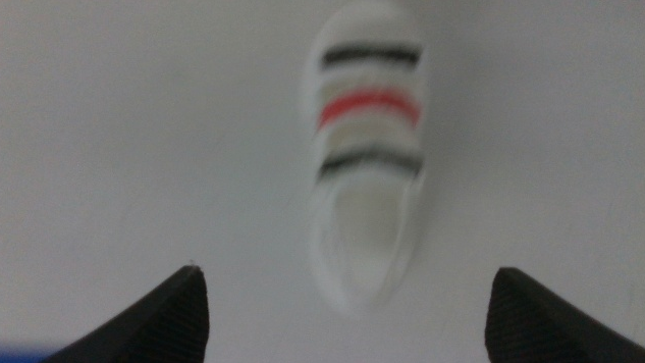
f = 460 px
Query: Estimate the camera's range to the surface at <259, 278>.
Result: approximately 0.232 m
Query: Distance from camera: which is greater, the surface at <569, 311> or the surface at <207, 208>?
Result: the surface at <207, 208>
Query: How far apart are the surface at <569, 311> and the surface at <108, 63> in real space, point to point?
Result: approximately 0.221 m
Query: Looking at this photo, what's the depth of the surface at <244, 44>?
Result: approximately 0.227 m
Query: How far does the camera sit from the surface at <387, 326>?
Result: approximately 0.233 m
Query: What's the distance from my viewpoint to the surface at <600, 317>?
Result: approximately 0.232 m
Query: what depth is the surface at <108, 63> at
Result: approximately 0.227 m
